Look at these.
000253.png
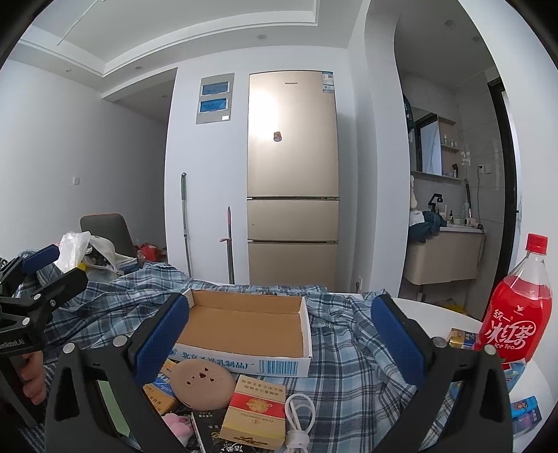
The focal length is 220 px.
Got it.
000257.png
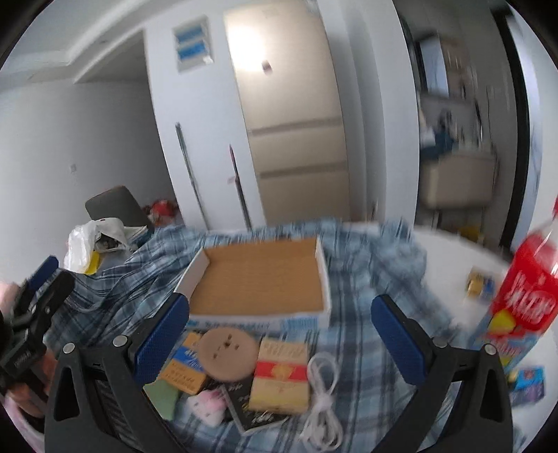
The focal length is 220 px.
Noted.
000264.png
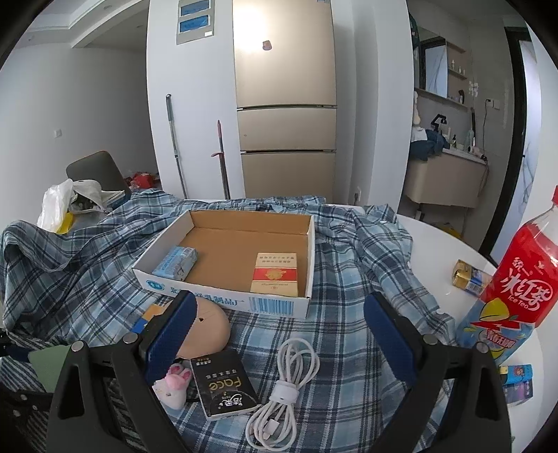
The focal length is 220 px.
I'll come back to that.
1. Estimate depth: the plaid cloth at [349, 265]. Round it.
Its depth is about 12 inches.
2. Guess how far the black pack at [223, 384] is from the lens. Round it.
I'd say 6 inches.
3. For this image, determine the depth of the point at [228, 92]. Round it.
Around 54 inches.
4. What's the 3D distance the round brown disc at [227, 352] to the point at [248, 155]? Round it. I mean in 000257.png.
I'd say 62 inches.
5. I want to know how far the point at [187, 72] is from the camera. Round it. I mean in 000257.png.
About 52 inches.
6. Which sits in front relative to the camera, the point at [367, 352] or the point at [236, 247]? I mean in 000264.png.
The point at [367, 352] is in front.
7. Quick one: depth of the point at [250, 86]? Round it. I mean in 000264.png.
Maybe 37 inches.
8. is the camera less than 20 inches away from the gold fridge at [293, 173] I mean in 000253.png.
no
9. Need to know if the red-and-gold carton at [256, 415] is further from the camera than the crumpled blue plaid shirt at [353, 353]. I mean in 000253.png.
no
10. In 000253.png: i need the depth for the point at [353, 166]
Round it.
The depth is 64 inches.
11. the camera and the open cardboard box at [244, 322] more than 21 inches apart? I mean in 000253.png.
no
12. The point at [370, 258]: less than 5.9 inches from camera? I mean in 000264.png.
no
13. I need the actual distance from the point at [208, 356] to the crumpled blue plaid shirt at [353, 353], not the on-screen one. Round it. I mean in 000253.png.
I'd say 8 inches.
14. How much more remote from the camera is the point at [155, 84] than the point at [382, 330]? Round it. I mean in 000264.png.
by 48 inches
